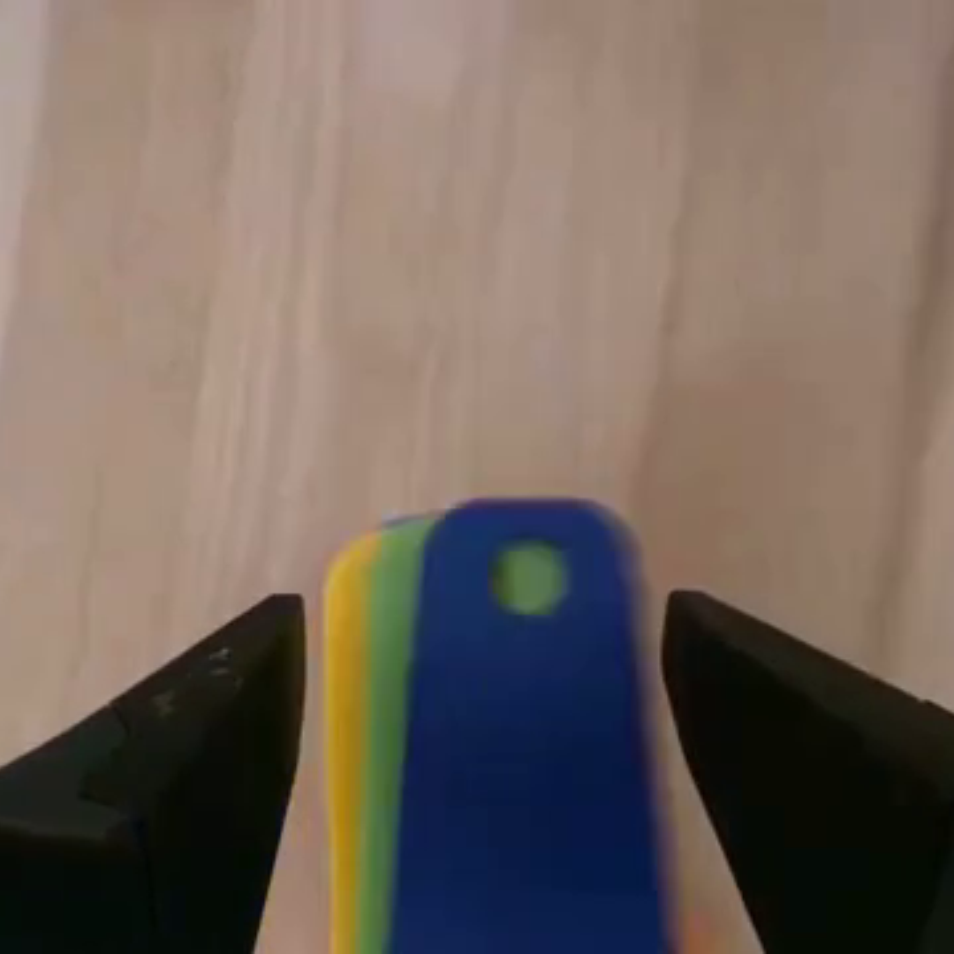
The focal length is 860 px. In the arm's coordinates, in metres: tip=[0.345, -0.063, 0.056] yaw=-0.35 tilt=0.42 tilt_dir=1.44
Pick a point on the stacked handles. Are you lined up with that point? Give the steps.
Stacked handles: pixel (496, 716)
Going straight down, the gripper lands at: (488, 635)
Gap right in the picture ≈ 0.001 m
Gap up in the picture ≈ -0.009 m
Picture right, in the arm's axes = (cos(yaw), sin(yaw)) = (cos(-0.35), sin(-0.35)) = (0.939, -0.343)
Picture up, in the arm's axes = (-sin(yaw), cos(yaw)) = (0.343, 0.939)
Move = gap right × picture right + gap up × picture up = 0.001 × (0.939, -0.343) + (-0.009) × (0.343, 0.939) = (-0.002, -0.009) m
New position = tip + move = (0.345, -0.063) + (-0.002, -0.009) = (0.343, -0.072) m
Length of the move = √((-0.002)² + (-0.009)²) = 0.009 m
Lined up (within 0.02 m)? 0.009 < 0.02, so yes
